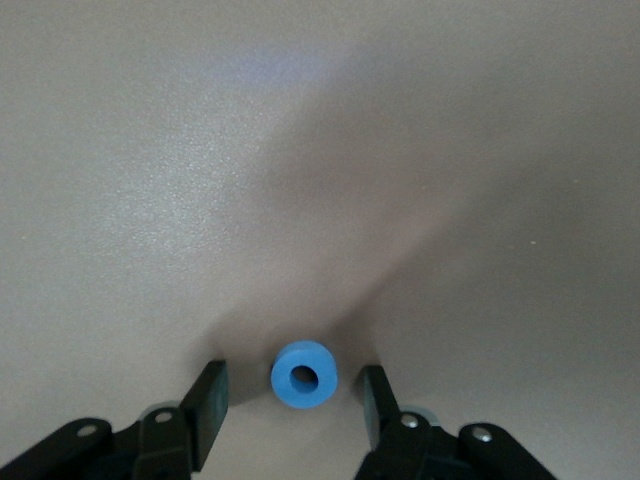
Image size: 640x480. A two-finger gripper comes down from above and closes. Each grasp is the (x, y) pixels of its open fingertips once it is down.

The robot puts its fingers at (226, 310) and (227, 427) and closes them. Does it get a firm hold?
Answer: No

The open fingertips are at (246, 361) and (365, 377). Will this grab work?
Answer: Yes

